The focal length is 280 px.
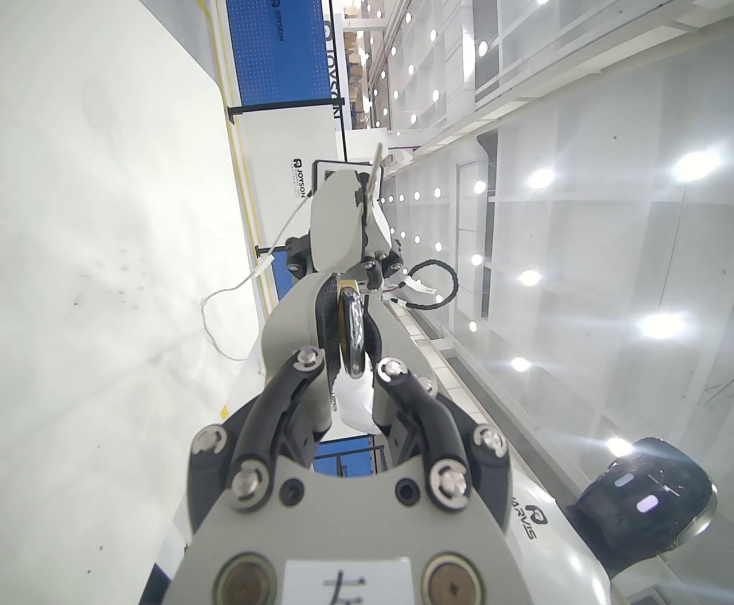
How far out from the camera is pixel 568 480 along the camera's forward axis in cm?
495.9

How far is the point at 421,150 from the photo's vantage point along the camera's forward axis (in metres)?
6.57

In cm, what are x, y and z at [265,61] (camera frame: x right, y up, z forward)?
(-89.8, 239.9, 257.7)

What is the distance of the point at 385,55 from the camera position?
21.953 feet

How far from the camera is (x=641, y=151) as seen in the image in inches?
127.15

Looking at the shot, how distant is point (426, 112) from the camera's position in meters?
6.23

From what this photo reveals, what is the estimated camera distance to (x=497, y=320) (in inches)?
233.27

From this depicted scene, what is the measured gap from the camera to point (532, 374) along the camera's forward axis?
213.09 inches

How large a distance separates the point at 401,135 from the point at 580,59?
3768 mm

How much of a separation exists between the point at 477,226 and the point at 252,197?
4940mm

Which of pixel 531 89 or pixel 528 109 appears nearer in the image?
pixel 531 89

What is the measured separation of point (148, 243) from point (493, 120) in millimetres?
6574

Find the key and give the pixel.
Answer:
(377, 165)

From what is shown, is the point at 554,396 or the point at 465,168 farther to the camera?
the point at 465,168

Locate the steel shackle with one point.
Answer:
[355,337]

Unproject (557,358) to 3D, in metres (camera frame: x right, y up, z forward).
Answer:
(3.653, -1.003, 4.855)

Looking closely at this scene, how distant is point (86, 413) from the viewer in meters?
0.21

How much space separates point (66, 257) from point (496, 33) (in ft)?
22.26
